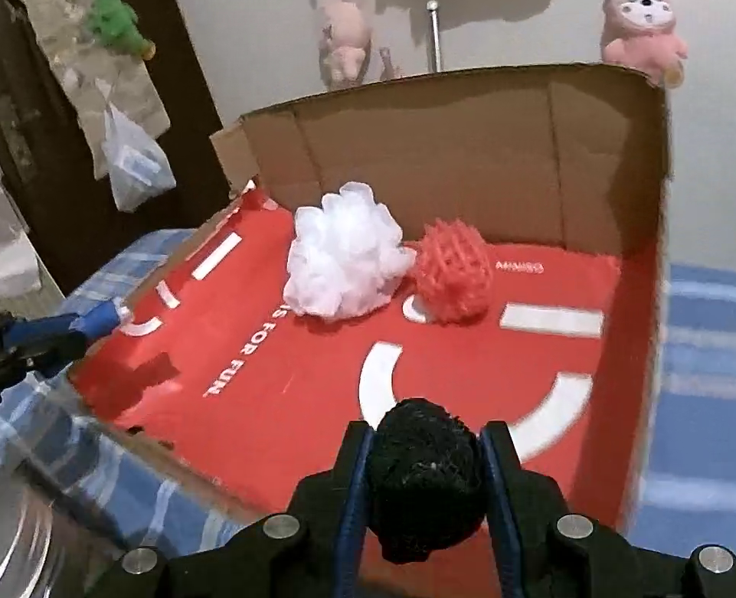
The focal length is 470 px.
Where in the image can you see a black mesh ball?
(422, 490)

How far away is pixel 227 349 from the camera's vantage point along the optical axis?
36.3 centimetres

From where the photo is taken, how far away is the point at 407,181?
0.367m

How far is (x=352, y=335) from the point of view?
325 millimetres

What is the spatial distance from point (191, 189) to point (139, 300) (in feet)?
4.486

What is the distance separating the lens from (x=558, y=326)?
0.276m

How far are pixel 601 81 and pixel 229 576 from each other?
11.63 inches

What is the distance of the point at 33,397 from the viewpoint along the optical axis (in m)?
0.416

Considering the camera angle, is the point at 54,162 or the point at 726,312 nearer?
the point at 726,312

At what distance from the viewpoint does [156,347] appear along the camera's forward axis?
0.357m

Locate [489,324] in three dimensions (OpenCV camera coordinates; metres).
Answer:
(0.078, 0.016, 0.298)

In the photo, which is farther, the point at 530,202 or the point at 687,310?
the point at 530,202

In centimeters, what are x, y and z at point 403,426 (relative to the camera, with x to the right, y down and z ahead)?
(0.8, 3.1, 11.2)

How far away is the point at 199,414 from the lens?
1.022 ft

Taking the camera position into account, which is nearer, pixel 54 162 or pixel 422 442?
pixel 422 442

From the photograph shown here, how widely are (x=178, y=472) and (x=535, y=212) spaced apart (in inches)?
11.33

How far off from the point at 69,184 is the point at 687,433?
1.515m

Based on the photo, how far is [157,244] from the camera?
63.2cm
